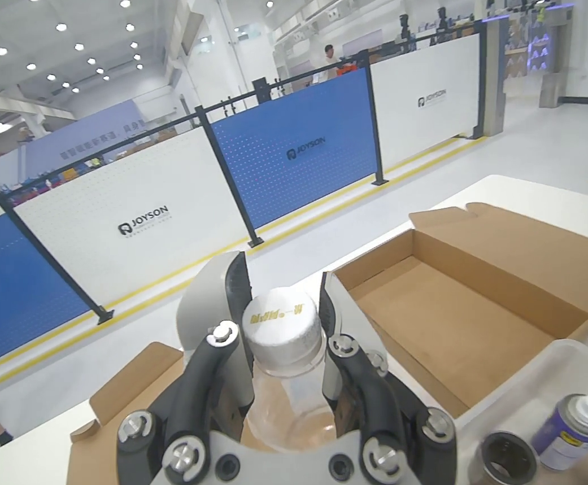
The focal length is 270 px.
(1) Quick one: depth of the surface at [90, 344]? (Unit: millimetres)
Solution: about 1972 millimetres
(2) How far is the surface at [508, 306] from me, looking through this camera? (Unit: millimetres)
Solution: about 422 millimetres
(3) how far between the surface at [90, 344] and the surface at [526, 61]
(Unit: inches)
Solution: about 220.1 inches
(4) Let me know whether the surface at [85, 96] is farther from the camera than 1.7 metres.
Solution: yes
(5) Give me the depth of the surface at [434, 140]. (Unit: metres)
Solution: about 3.133 metres
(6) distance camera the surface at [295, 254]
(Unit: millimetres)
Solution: about 2214 millimetres
